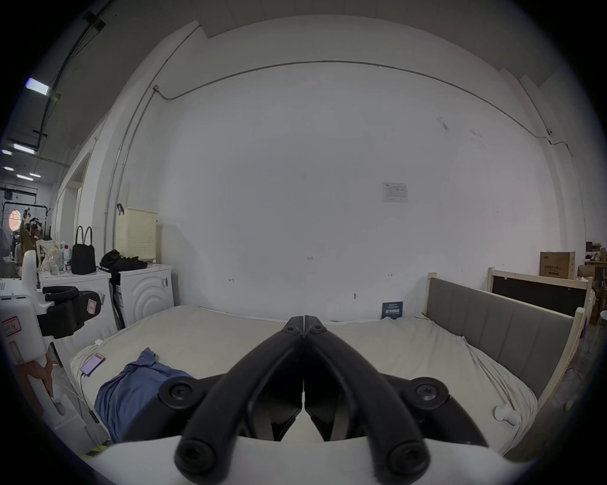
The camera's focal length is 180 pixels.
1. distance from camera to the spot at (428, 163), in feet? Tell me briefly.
4.1 feet, roughly.
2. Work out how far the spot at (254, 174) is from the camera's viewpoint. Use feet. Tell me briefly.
Depth: 4.6 feet.
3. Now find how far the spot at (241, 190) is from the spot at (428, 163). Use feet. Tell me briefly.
Around 5.5 feet, point to point.
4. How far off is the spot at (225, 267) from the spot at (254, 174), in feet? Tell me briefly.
roughly 2.7 feet
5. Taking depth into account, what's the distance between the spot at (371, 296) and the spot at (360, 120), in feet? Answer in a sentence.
That's roughly 5.0 feet.
